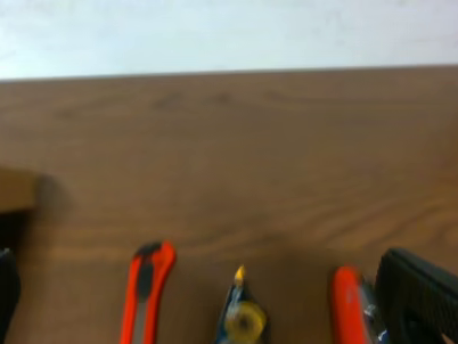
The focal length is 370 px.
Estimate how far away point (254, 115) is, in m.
0.501
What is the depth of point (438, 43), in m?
0.569
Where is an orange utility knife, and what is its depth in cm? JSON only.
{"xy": [154, 259], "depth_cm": 32.5}
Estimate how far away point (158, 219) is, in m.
0.368
